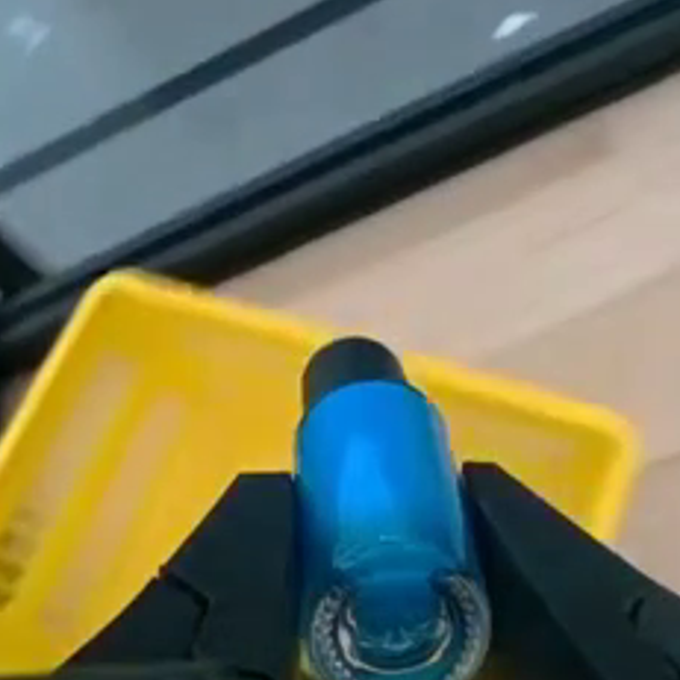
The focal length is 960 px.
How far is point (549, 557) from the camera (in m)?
0.080
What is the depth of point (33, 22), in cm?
199.3
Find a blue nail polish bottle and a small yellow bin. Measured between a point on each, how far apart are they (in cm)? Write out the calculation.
Blue nail polish bottle: pixel (384, 528), depth ≈ 8.6 cm
Small yellow bin: pixel (119, 472), depth ≈ 28.1 cm
Offset across the image ≈ 6.4 cm
Depth offset = 28.1 - 8.6 = 19.5 cm
Total distance = √(offset across the image² + depth offset²) = √(6.4² + 19.5²) = 20.5 cm
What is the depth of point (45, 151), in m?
1.772
